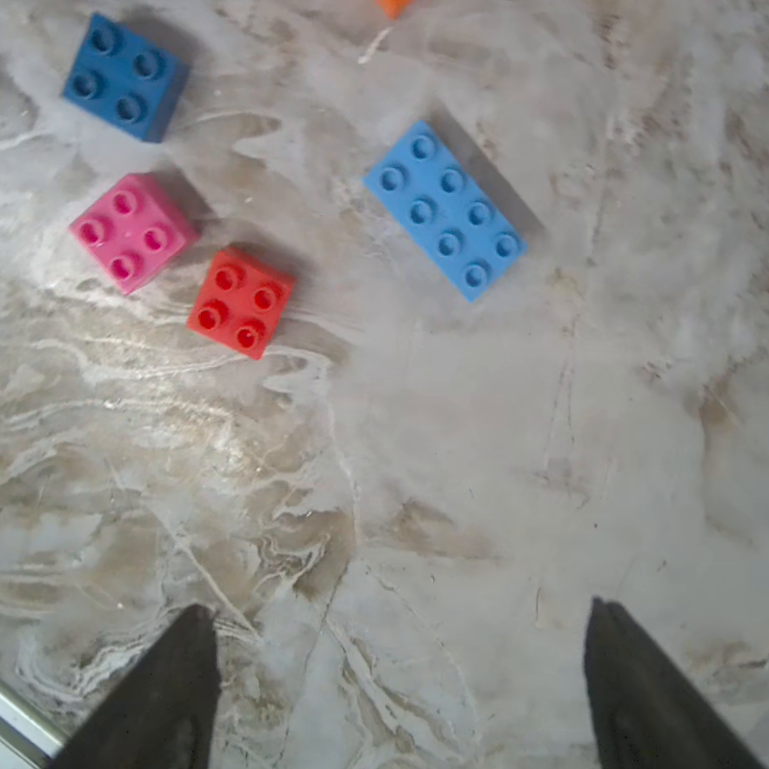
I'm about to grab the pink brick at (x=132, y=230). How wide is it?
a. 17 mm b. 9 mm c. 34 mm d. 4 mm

c

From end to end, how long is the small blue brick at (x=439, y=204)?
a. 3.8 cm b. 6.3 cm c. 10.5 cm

b

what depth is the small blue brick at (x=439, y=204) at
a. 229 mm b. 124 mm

a

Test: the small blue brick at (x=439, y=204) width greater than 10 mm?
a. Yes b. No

a

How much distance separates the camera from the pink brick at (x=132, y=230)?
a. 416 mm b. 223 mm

b

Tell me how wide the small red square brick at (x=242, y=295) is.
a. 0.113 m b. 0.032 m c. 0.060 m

b

